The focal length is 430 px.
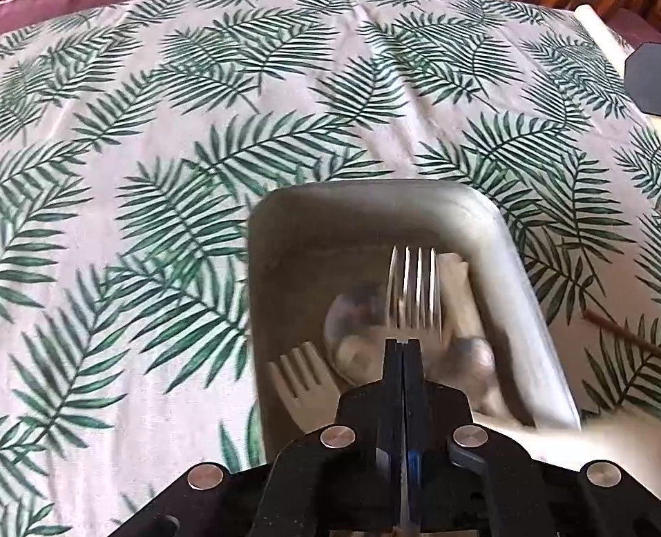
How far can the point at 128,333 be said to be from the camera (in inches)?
8.13

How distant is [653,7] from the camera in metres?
0.967

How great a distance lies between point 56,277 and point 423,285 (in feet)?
0.703

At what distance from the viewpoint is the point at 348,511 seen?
0.070 meters

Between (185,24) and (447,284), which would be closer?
(447,284)

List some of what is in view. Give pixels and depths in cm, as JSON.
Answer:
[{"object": "pale fork", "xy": [300, 378], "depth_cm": 18.3}, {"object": "metal spoon", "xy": [355, 316], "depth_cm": 20.5}, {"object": "metal fork", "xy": [415, 292], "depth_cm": 21.0}, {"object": "pale rectangular tray", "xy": [512, 263], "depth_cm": 18.4}]

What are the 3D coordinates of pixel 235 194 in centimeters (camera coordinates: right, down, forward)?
(-6.1, -4.6, 26.1)

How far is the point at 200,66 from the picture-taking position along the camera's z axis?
1.113ft

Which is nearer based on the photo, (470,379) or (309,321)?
(470,379)

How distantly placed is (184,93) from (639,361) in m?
0.390

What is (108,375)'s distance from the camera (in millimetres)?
193

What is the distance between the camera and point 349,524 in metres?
0.070

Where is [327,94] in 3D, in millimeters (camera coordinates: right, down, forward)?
(-6, -141, 325)

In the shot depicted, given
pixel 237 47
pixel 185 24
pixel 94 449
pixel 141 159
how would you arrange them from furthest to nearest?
pixel 185 24 → pixel 237 47 → pixel 141 159 → pixel 94 449

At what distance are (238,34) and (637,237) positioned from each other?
0.414 m

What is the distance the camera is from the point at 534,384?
17.0 centimetres

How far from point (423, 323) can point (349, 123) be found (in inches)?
6.88

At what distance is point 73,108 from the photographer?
30.2 centimetres
